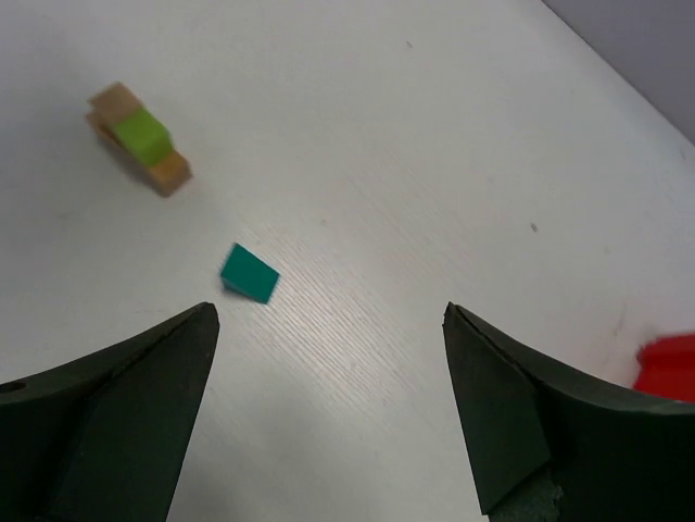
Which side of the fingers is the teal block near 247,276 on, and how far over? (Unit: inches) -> 2.5 inches left.
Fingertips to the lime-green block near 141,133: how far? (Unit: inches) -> 8.3 inches.
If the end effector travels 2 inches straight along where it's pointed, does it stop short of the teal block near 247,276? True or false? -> True.
